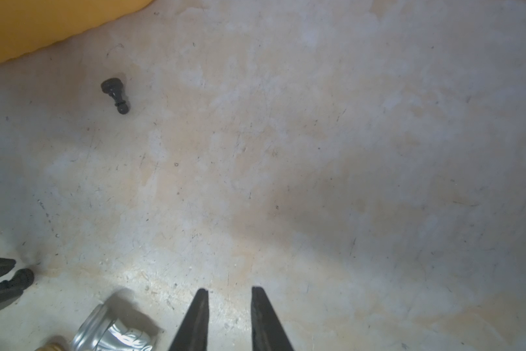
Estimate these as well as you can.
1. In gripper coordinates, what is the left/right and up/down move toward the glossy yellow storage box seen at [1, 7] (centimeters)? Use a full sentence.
The sideways and vertical offset from the gripper's axis to the glossy yellow storage box seen at [1, 7] is 14.0 cm to the left and 10.7 cm up.
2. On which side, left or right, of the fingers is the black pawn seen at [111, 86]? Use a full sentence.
From the hand's current position, the black pawn seen at [111, 86] is to the left.
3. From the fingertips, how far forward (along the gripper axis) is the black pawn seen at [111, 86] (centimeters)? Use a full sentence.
The forward distance from the fingertips along the gripper's pointing direction to the black pawn seen at [111, 86] is 10.8 cm.
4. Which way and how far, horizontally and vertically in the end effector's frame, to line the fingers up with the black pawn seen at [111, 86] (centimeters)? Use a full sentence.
To center the black pawn seen at [111, 86] on the tool axis, the gripper moves 9.1 cm to the left and 6.2 cm up.
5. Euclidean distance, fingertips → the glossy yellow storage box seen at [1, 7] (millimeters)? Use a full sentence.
The distance from the fingertips to the glossy yellow storage box seen at [1, 7] is 200 mm.
